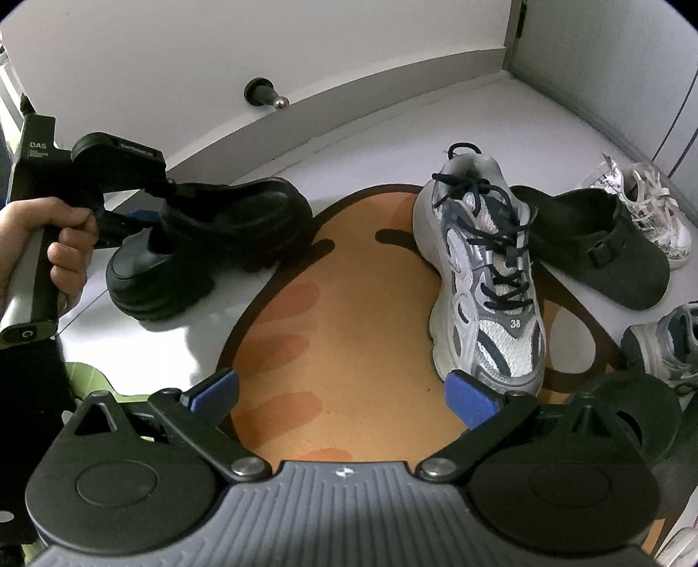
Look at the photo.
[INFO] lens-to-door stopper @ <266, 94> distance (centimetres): 35.2
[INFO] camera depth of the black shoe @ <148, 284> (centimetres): 27.4
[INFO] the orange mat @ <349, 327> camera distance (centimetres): 32.2
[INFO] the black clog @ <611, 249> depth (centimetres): 27.2
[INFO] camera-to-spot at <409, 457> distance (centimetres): 25.7
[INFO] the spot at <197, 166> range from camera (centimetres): 37.8
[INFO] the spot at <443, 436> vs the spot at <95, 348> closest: spot at <443, 436>
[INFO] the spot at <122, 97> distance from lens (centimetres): 25.6
